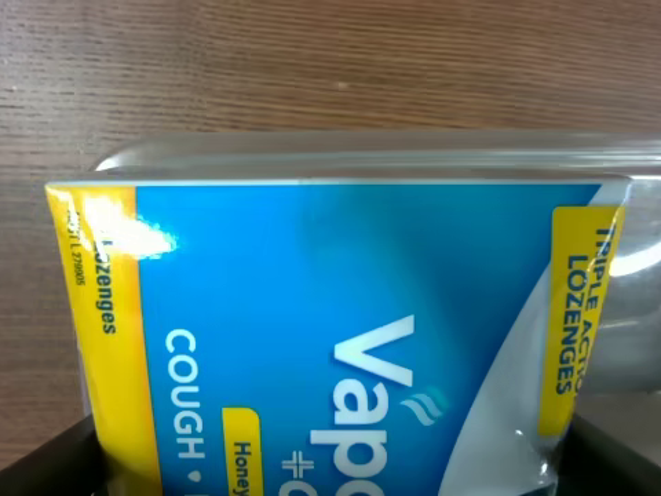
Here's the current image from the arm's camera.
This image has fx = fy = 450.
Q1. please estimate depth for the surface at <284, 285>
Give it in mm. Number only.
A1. 62

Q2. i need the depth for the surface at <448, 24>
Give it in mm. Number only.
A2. 189

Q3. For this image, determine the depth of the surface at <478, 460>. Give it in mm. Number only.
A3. 68

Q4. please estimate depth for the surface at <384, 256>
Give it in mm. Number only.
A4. 62

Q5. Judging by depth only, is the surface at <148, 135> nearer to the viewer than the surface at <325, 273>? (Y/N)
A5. N

